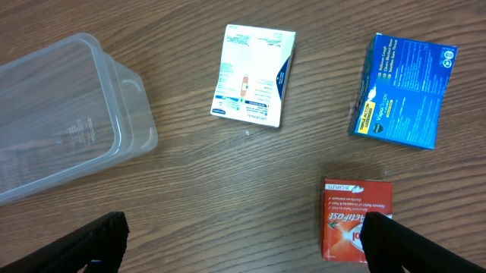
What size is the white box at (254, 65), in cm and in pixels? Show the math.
Real size ≈ 10.8 cm
Edges: (244, 120), (261, 28)
Size in the image = sqrt((261 - 244)^2 + (120 - 28)^2) = 94 px
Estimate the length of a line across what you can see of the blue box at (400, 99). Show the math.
Real size ≈ 11.1 cm
Edges: (391, 141), (414, 41)
Size in the image = sqrt((414 - 391)^2 + (141 - 41)^2) = 103 px
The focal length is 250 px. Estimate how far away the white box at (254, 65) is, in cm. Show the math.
Distance from the camera = focal length * real size / size in the image = 250 * 10.8 / 94 = 28.7 cm
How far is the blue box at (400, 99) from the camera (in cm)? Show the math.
Distance from the camera = focal length * real size / size in the image = 250 * 11.1 / 103 = 26.9 cm
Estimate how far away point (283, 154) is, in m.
0.308
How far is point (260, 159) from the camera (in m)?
0.312
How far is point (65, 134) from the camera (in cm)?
35.8
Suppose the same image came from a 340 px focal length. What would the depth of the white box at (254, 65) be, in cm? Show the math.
Distance from the camera = focal length * real size / size in the image = 340 * 10.8 / 94 = 39.1 cm
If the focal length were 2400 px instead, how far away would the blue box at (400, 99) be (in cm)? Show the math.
Distance from the camera = focal length * real size / size in the image = 2400 * 11.1 / 103 = 258.6 cm
